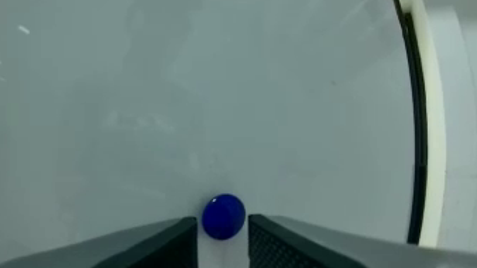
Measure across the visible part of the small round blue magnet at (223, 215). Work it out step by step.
Physical span ≈ 2.7 cm
Edge pixels: (223, 193), (223, 239)
Span in the image = 239 - 193 = 46 px
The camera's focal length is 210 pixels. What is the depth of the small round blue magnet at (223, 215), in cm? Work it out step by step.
Distance from the camera = focal length * physical span / span in the image = 210 * 2.7 / 46 = 12.3 cm
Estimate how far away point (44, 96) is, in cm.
9.5
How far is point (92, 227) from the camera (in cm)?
9.7
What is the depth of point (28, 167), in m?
0.088
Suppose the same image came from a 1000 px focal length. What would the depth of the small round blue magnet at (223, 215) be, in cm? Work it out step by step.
Distance from the camera = focal length * physical span / span in the image = 1000 * 2.7 / 46 = 58.7 cm
